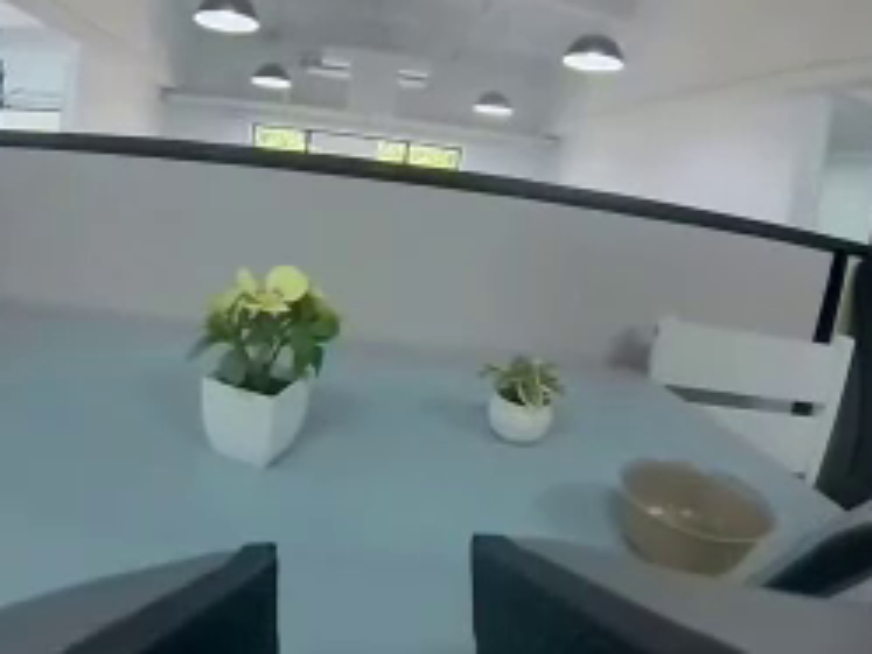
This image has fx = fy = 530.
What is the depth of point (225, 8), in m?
3.65
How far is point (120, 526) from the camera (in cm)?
30.0
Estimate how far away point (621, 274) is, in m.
0.78
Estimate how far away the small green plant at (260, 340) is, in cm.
40.3
